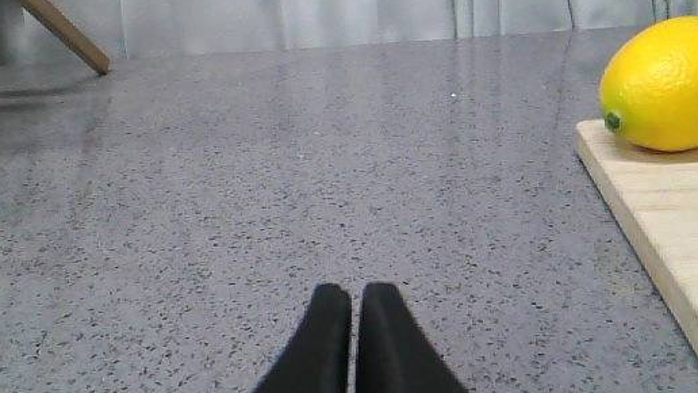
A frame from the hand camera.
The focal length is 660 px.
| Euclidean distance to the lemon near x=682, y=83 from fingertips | 26.6 cm |
